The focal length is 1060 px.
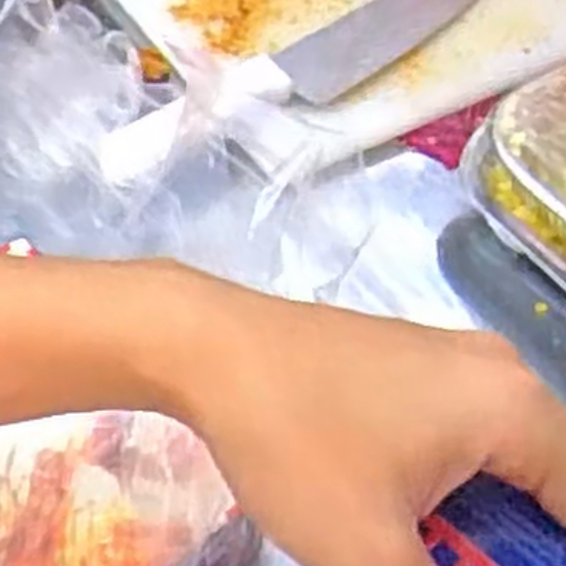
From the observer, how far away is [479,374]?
280 mm

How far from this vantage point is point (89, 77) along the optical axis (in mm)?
601

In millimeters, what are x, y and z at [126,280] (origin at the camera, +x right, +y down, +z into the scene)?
(-43, -1, 288)

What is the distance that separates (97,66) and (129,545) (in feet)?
1.002

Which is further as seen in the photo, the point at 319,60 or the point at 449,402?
the point at 319,60

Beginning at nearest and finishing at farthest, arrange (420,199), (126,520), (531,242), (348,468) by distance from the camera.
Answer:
(348,468) → (126,520) → (531,242) → (420,199)

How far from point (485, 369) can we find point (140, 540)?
187mm

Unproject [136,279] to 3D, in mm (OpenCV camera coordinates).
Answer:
(-41, -1, 290)

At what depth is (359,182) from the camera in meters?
0.624

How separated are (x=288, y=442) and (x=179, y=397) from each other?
0.100 ft

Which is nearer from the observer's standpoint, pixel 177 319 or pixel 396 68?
pixel 177 319

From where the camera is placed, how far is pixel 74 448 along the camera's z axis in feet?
1.426

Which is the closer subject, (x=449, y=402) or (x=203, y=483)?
(x=449, y=402)

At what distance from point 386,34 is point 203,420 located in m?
0.444

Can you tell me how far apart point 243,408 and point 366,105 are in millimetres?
394

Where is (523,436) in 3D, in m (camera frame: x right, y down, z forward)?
(0.061, 0.039, 0.279)

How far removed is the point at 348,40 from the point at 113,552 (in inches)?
14.68

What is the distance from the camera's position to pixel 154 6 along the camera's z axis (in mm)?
684

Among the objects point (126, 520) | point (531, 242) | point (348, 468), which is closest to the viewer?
point (348, 468)

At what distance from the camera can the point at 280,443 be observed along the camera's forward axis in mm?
273

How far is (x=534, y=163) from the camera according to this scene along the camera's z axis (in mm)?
559

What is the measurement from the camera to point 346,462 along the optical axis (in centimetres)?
27.2

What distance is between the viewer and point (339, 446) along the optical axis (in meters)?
0.272
